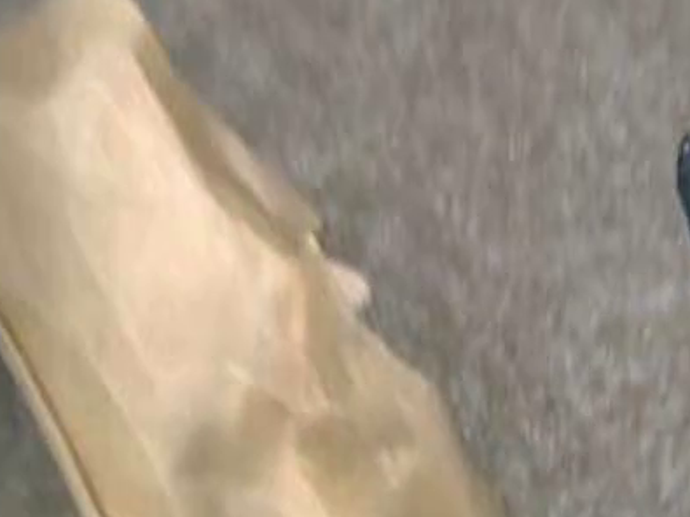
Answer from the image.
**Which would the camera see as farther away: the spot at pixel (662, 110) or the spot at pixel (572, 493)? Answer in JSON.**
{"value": "spot at pixel (662, 110)"}

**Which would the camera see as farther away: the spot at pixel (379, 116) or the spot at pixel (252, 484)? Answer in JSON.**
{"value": "spot at pixel (379, 116)"}

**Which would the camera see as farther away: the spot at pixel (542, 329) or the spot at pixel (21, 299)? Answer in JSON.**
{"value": "spot at pixel (542, 329)"}

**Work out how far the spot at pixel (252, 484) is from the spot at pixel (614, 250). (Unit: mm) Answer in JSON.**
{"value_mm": 125}

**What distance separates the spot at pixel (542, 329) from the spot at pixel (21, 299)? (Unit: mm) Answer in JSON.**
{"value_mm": 144}

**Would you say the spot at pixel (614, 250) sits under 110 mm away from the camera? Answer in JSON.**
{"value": false}

